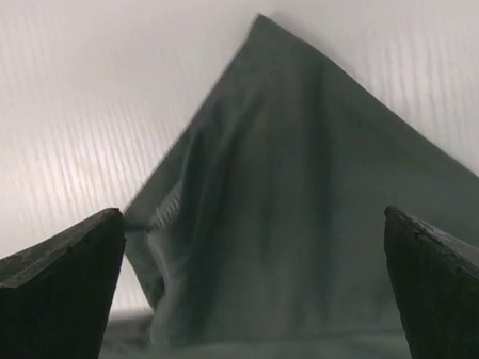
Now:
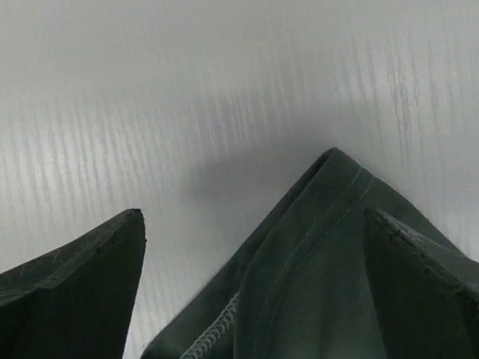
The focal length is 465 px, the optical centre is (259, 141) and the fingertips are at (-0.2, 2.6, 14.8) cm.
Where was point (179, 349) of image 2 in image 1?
[148, 214]
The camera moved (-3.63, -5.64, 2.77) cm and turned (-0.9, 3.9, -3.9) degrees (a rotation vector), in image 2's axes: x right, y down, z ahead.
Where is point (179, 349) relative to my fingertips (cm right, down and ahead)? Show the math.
Match in image 1: (148, 214)
Lens distortion: small
Corrected for the turn = (148, 214) rotated by (0.9, -3.9, 3.9) degrees = (110, 199)
Disparity in y = 199 − 349 = -150 px
Pixels from centre = 199 − 141 = 58 px
Depth = (focal length × move down − pixels from centre × move ahead) / disparity = (465 × (-5.64) − 58 × 2.77) / (-150) = (-2622.6 − 160.66) / (-150) = -2783.26 / (-150) = 18.6 cm
Right of the camera = (x − centre x) × depth / focal length = (179 − 259) × 18.6 / 465 = -3.2 cm
Down from the camera = (y − centre y) × depth / focal length = (349 − 141) × 18.6 / 465 = 8.3 cm
Offset = (right, down, depth) − fingertips = (-3.2, 8.3, 18.6) − (-0.2, 2.6, 14.8) = (-3.0, 5.7, 3.8) cm
Would closing now pinch that exact spot? no
